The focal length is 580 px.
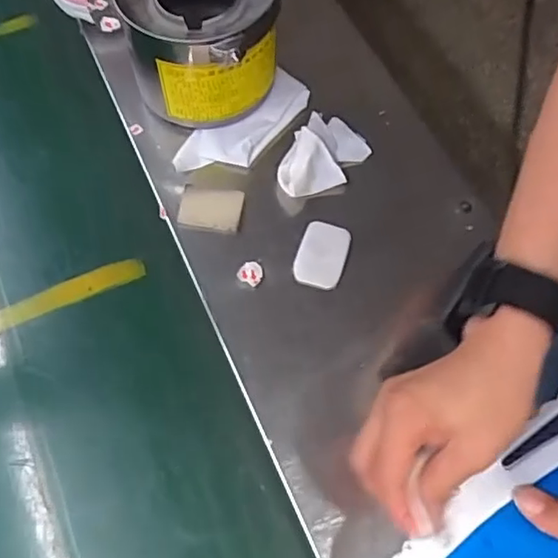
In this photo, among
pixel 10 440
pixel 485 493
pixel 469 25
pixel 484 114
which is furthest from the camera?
pixel 469 25

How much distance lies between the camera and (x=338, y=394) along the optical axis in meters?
0.462

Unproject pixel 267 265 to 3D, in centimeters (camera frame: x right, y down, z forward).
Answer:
(-1.1, -1.2, 50.1)

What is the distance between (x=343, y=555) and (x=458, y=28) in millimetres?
1513

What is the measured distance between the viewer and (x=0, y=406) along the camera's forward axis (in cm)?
47.0

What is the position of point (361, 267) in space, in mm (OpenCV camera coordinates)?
(71, -11, 520)

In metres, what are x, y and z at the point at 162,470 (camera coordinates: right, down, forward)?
(-0.092, 0.150, 0.458)

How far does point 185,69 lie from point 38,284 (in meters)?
0.235

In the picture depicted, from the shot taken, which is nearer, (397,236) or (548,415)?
(548,415)

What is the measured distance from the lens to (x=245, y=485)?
1.513ft

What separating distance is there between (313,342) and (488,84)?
124.5 centimetres

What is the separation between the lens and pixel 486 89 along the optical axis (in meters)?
1.484

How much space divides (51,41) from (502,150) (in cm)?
109.4

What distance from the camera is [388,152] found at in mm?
553

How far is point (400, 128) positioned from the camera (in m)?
0.567

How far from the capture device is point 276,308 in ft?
1.612

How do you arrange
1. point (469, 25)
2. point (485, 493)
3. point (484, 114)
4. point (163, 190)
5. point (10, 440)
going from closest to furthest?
point (485, 493)
point (10, 440)
point (163, 190)
point (484, 114)
point (469, 25)

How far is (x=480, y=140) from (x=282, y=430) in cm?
116.3

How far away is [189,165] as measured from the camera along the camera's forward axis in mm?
531

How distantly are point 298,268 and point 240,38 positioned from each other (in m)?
0.191

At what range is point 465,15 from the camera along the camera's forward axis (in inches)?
63.74

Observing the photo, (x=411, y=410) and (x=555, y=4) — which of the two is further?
(x=555, y=4)

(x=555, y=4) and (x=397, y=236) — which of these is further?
(x=555, y=4)
